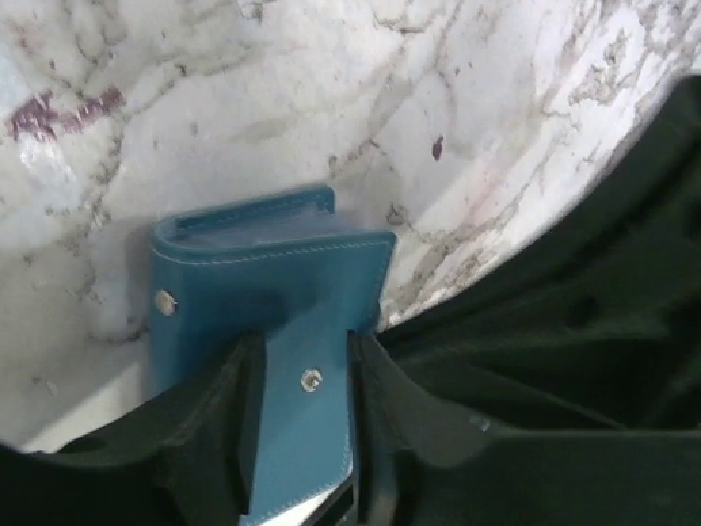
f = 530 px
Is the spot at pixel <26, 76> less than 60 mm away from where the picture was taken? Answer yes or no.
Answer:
no
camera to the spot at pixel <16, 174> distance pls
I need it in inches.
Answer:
4.3
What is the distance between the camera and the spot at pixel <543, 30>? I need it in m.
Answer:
0.250
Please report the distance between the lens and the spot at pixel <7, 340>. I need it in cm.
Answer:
11.9
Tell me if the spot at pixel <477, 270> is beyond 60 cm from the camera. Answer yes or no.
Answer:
no
